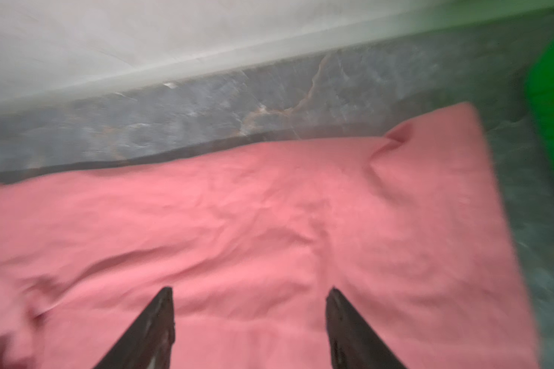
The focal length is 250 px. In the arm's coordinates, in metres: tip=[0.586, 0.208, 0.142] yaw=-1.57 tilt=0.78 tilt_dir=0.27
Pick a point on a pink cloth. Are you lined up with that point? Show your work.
Pink cloth: at (40, 260)
Going straight down, the gripper lands at: (286, 263)
Error right in the image ≈ -0.262 m
Error up in the image ≈ -0.003 m
Image right, in the arm's axes = (cos(yaw), sin(yaw)) = (cos(-1.57), sin(-1.57)) = (0.001, -1.000)
Image up, in the arm's axes = (-sin(yaw), cos(yaw)) = (1.000, 0.001)
Move = error right · image right + error up · image up = -0.262 · (0.001, -1.000) + (-0.003) · (1.000, 0.001) = (-0.003, 0.262) m
New position = tip + move = (0.586, 0.208) + (-0.003, 0.262) = (0.583, 0.470) m
Distance to move = √((-0.003)² + 0.262²) = 0.262 m
Lined up (within 0.02 m)? 0.262 ≥ 0.02, so no
